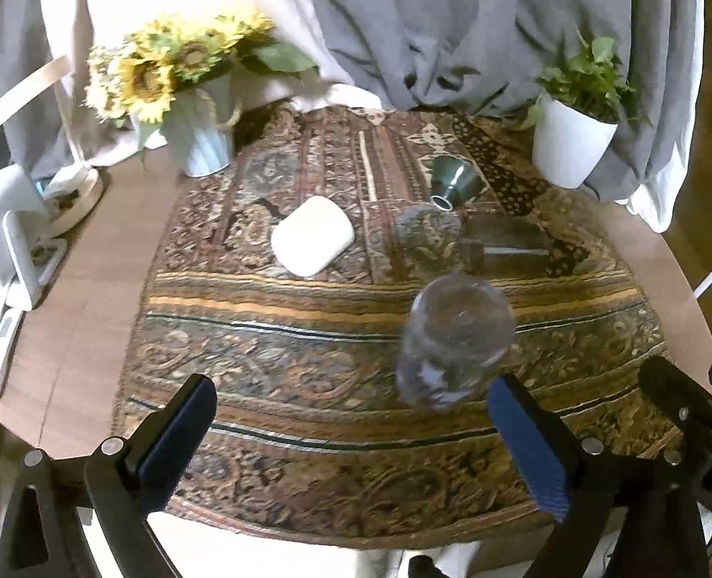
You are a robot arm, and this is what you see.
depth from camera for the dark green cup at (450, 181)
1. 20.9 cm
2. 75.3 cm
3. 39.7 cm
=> 3
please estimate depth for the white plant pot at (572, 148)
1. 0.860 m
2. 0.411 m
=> 2
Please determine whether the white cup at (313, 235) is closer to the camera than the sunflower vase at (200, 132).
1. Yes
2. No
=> 1
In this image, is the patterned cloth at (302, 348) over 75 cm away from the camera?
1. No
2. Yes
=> 1
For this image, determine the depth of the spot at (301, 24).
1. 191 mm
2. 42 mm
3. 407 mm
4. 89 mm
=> 3
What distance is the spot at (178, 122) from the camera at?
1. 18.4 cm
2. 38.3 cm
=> 2
